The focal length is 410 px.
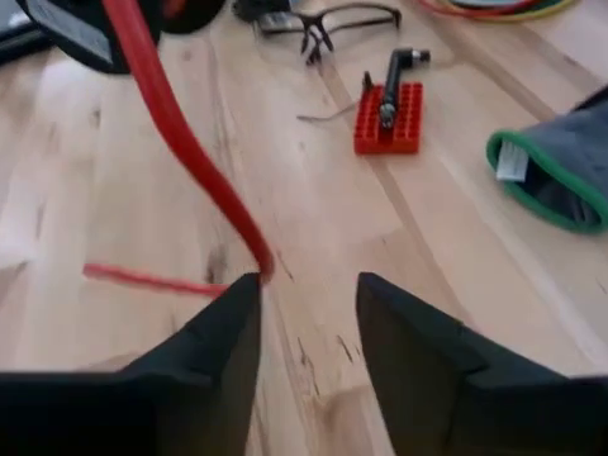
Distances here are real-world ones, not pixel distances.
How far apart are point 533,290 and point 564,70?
194 mm

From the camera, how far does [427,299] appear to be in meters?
0.230

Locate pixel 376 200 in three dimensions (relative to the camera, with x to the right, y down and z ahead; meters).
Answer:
(0.047, -0.018, 0.276)

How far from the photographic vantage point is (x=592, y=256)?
0.752 ft

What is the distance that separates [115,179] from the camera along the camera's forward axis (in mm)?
338

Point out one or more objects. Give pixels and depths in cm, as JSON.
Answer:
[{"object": "black plug", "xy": [388, 114], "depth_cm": 28.9}]

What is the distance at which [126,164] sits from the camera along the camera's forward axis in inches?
13.73

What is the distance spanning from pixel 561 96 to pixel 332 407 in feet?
0.875

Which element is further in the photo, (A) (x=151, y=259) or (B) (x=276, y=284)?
(A) (x=151, y=259)

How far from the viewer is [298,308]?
0.239 metres

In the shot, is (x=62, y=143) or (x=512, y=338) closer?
(x=512, y=338)

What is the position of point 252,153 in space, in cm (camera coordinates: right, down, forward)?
(-4.2, -5.9, 32.6)

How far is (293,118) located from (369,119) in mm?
70

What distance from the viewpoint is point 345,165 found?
0.301m

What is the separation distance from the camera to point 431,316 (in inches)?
3.20

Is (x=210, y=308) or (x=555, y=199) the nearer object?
(x=210, y=308)

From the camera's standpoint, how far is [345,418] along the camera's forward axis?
20.0cm

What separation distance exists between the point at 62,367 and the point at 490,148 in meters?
0.296
